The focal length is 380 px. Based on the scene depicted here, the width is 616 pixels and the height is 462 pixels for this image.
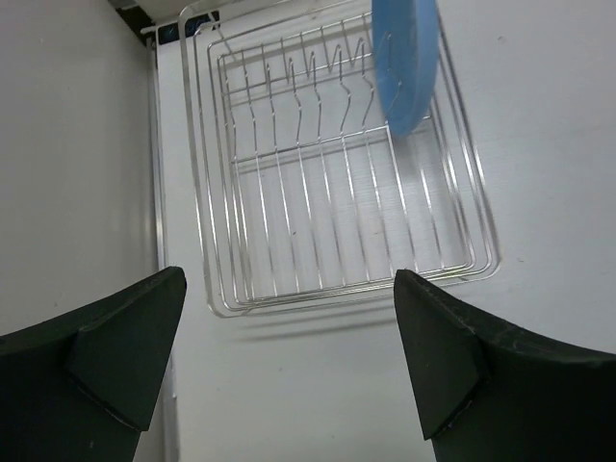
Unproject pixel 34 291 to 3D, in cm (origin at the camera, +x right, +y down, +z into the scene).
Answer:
(-27.5, 5.8, 38.6)

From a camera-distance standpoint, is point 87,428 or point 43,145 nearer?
point 87,428

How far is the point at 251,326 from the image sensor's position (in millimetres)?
516

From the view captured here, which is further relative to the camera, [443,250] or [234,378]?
[234,378]

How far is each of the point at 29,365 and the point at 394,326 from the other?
45.0 cm

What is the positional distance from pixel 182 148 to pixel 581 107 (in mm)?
544

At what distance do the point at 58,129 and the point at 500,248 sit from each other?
1.813 feet

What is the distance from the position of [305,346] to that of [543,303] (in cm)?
29.2

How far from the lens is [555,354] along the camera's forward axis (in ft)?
0.21

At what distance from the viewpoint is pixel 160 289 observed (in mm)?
126

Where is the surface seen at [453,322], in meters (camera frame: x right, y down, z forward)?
(0.036, 0.021, 0.089)

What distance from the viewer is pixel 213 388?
515 millimetres

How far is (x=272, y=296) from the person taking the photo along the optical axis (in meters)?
0.51

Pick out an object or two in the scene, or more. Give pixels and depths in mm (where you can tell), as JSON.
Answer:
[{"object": "dish rack", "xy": [337, 221], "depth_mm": 510}, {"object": "light blue plate", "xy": [404, 58]}]

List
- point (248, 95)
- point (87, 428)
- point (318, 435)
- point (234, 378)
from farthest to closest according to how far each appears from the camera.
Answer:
point (248, 95) → point (234, 378) → point (318, 435) → point (87, 428)

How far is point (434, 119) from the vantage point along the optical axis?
19.69 inches

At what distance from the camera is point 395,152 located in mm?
506

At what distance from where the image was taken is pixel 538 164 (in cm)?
46.3
